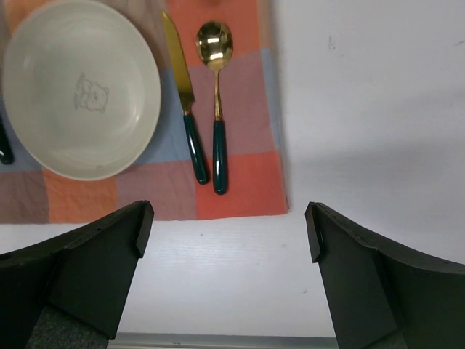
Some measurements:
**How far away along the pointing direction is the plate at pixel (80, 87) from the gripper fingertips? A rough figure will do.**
0.21 metres

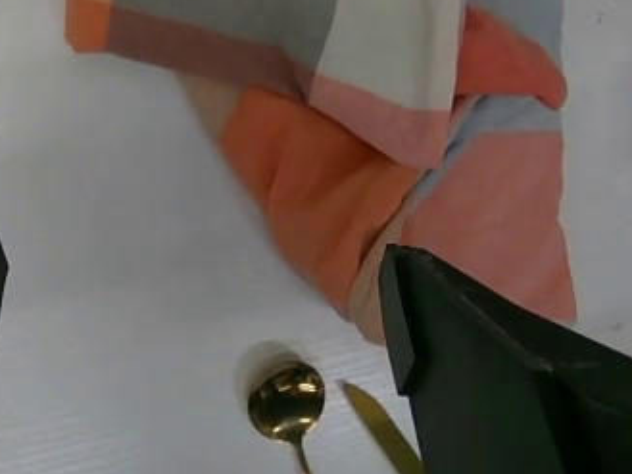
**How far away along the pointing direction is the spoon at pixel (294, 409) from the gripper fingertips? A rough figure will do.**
0.06 metres

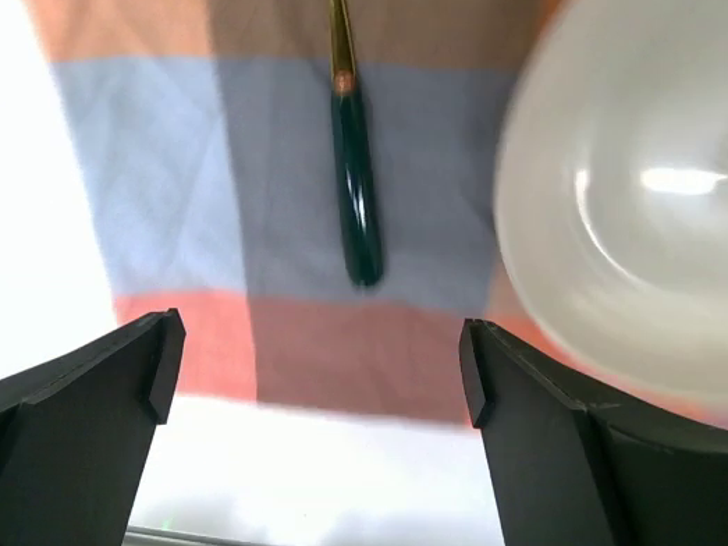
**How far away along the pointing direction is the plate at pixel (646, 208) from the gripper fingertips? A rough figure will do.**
0.05 metres

